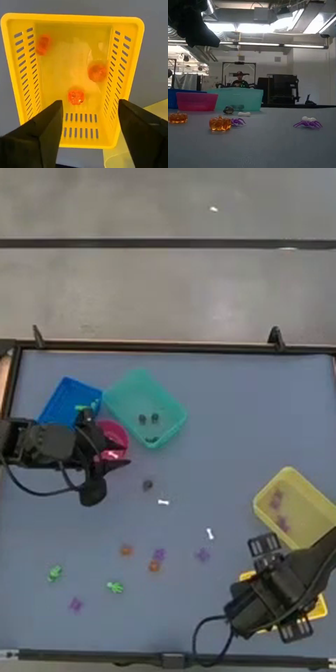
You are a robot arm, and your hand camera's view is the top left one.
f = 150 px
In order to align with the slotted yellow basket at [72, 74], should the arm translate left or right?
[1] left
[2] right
1
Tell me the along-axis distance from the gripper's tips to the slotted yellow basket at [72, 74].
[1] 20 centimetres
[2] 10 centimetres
2
